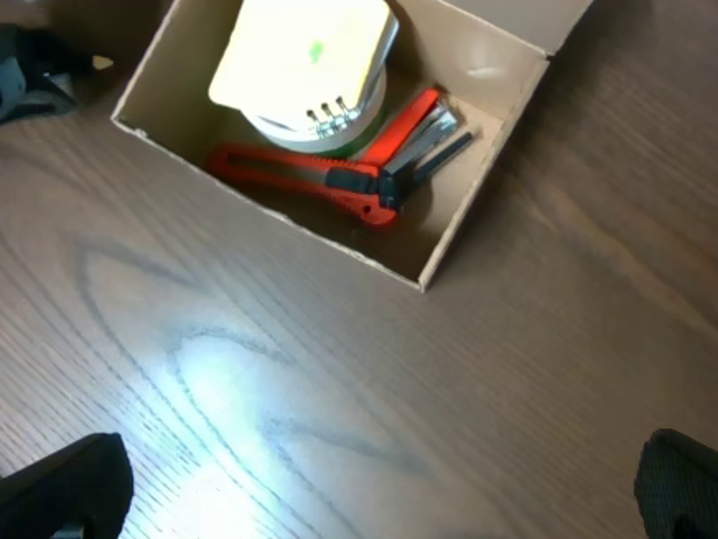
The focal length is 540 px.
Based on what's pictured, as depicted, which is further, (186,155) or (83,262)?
(83,262)

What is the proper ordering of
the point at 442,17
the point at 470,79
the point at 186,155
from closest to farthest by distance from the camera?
1. the point at 442,17
2. the point at 470,79
3. the point at 186,155

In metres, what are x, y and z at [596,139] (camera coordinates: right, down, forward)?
(0.162, -0.088, 0.356)

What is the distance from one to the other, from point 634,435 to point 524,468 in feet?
0.247

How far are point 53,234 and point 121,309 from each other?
76 millimetres

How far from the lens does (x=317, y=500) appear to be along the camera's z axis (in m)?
0.362

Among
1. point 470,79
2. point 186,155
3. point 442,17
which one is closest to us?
point 442,17

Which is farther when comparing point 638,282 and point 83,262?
point 83,262

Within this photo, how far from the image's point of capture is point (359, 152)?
354 mm

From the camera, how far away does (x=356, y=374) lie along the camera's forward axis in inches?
14.37

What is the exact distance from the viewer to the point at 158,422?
1.244 feet

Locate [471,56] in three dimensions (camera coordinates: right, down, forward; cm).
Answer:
(6.5, -12.2, 30.6)

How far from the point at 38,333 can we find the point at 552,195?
378 millimetres

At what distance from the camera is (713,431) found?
33.5cm

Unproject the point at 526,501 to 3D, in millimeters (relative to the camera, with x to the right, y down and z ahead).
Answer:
(111, 154, 346)

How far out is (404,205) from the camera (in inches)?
14.35

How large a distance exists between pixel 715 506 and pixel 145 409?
1.229 feet

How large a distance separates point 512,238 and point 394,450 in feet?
0.539

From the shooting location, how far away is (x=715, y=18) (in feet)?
1.155

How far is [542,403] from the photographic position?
34.9 centimetres

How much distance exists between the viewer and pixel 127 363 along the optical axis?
385mm

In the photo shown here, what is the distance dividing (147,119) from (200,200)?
85 millimetres

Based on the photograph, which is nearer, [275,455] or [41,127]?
[275,455]
